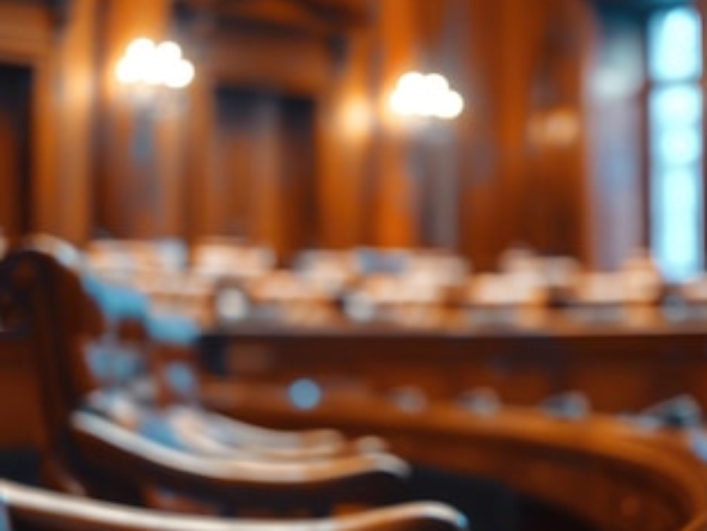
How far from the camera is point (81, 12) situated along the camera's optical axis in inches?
354

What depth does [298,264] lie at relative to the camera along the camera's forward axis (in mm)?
9717

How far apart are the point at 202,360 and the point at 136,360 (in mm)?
2901

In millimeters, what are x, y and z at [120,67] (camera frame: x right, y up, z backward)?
(-1595, 1356, -8842)

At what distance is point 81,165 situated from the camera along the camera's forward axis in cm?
889

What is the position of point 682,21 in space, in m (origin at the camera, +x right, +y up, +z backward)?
(2.65, 1.96, -10.06)

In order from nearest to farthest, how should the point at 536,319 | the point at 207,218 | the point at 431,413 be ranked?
the point at 431,413, the point at 536,319, the point at 207,218

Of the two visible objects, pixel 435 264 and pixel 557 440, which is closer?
pixel 557 440

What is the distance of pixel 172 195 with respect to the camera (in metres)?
9.07

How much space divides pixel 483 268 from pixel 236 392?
6.22 m

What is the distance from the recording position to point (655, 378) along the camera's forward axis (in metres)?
4.43

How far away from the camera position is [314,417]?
147 inches

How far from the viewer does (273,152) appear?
395 inches

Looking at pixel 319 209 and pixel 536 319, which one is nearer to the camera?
pixel 536 319

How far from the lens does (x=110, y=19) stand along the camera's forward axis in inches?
355

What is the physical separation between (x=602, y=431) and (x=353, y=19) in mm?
7711

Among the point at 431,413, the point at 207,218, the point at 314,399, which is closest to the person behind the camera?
the point at 431,413

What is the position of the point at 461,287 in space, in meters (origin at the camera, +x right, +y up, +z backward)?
(0.81, -0.16, -9.39)

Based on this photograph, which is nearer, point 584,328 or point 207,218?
point 584,328

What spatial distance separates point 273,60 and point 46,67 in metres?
1.81

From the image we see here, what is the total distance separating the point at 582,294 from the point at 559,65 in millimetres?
2143

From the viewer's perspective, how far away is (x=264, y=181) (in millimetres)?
9974

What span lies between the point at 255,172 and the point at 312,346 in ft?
14.7
